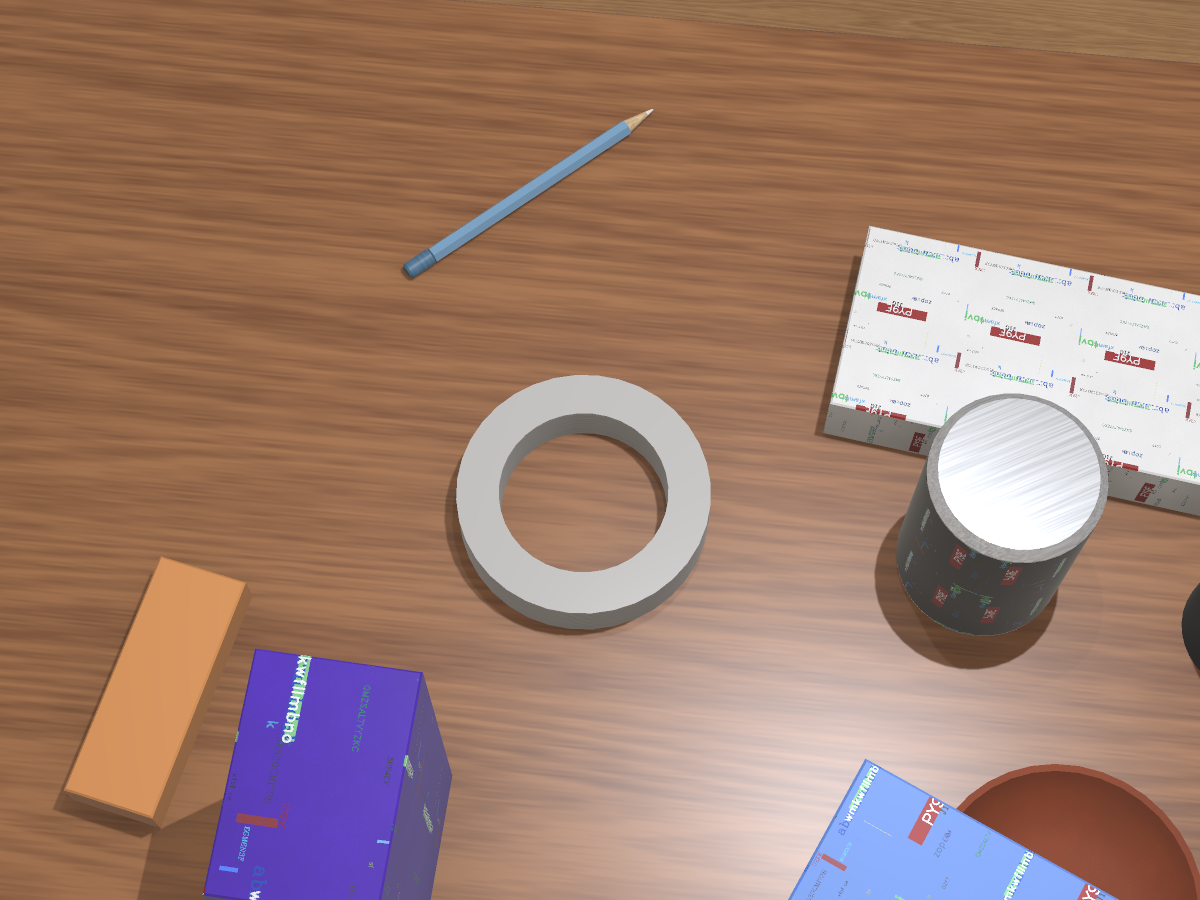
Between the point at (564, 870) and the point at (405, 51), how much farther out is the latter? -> 151 mm
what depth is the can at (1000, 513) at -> 884 mm
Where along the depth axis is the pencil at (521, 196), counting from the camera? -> 1053 mm
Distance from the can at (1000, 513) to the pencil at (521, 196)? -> 300 mm
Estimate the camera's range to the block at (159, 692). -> 949 mm
